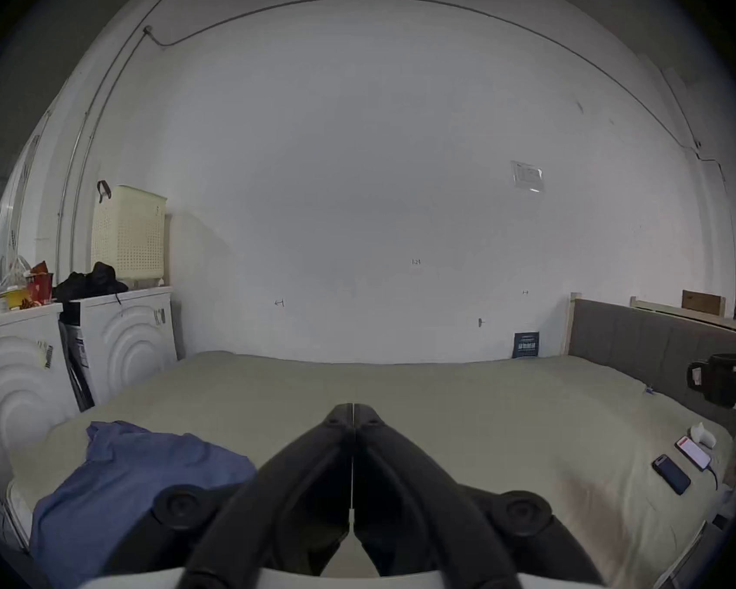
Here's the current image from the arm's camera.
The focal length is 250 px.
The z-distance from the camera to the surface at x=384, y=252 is 1112 mm.
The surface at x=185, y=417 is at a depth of 508 mm.
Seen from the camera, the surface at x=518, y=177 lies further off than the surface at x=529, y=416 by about 515 mm.
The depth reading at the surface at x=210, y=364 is 923 mm.
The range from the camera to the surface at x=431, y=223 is 1104 mm.
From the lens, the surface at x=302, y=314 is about 1131 mm away.
